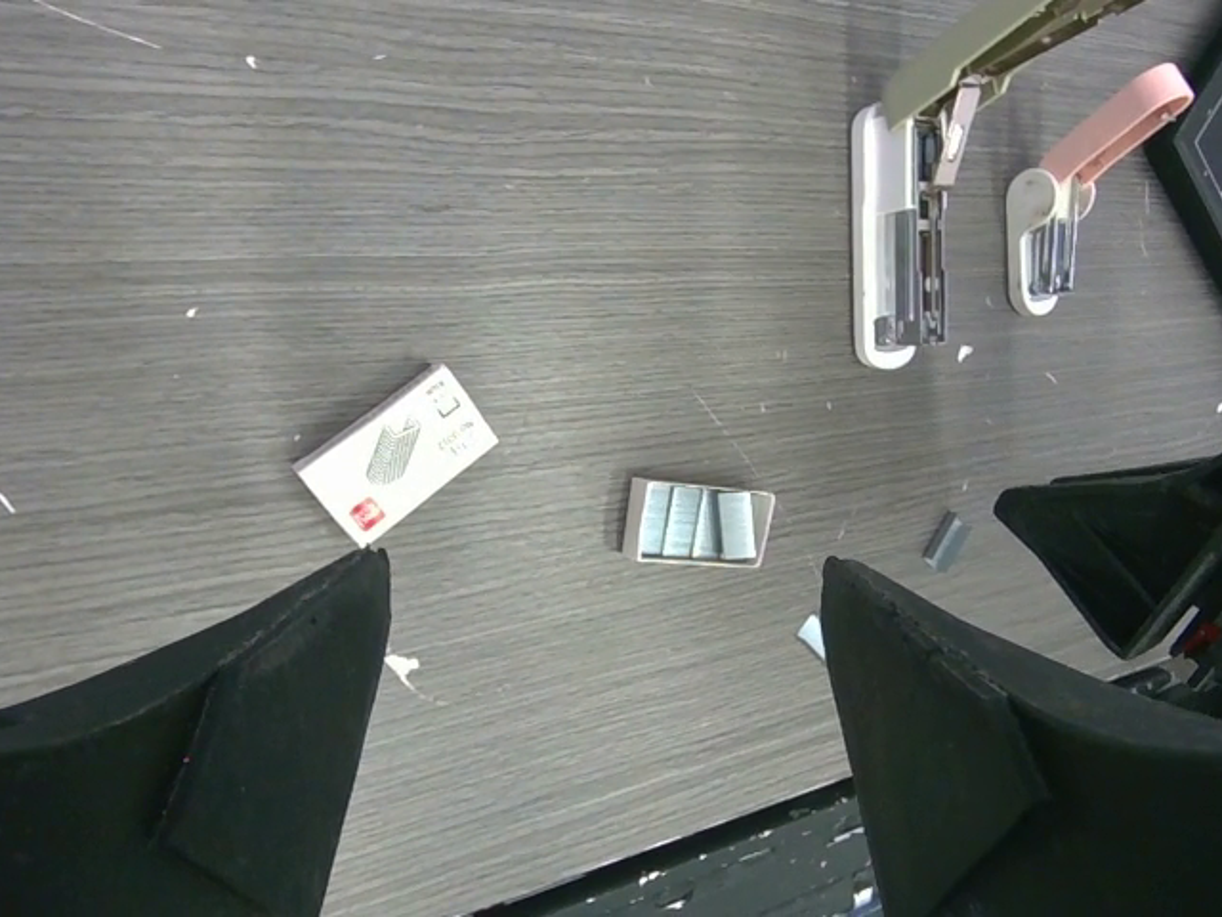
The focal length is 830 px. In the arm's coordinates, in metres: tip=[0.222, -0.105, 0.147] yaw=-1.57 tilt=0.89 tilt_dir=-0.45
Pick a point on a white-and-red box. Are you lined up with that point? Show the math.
White-and-red box: pixel (422, 438)
Going straight down, the gripper lands at: (427, 488)
Error right in the picture ≈ -0.002 m
Error up in the picture ≈ 0.016 m
Picture right, in the arm's axes = (cos(yaw), sin(yaw)) = (cos(-1.57), sin(-1.57)) = (0.001, -1.000)
Picture up, in the arm's axes = (-sin(yaw), cos(yaw)) = (1.000, 0.001)
Move = error right × picture right + error up × picture up = -0.002 × (0.001, -1.000) + 0.016 × (1.000, 0.001) = (0.016, 0.002) m
New position = tip + move = (0.222, -0.105) + (0.016, 0.002) = (0.238, -0.103) m
Length of the move = √(0.016² + 0.002²) = 0.016 m
Lined up (within 0.02 m)? 0.016 < 0.02, so yes
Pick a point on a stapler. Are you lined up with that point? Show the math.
Stapler: pixel (911, 128)
Going straight down, the gripper lands at: (427, 488)
Error right in the picture ≈ 0.181 m
Error up in the picture ≈ 0.127 m
Picture right, in the arm's axes = (cos(yaw), sin(yaw)) = (cos(-1.57), sin(-1.57)) = (0.001, -1.000)
Picture up, in the arm's axes = (-sin(yaw), cos(yaw)) = (1.000, 0.001)
Move = error right × picture right + error up × picture up = 0.181 × (0.001, -1.000) + 0.127 × (1.000, 0.001) = (0.127, -0.181) m
New position = tip + move = (0.222, -0.105) + (0.127, -0.181) = (0.349, -0.286) m
Length of the move = √(0.127² + (-0.181)²) = 0.221 m
Lined up (within 0.02 m)? 0.221 ≥ 0.02, so no
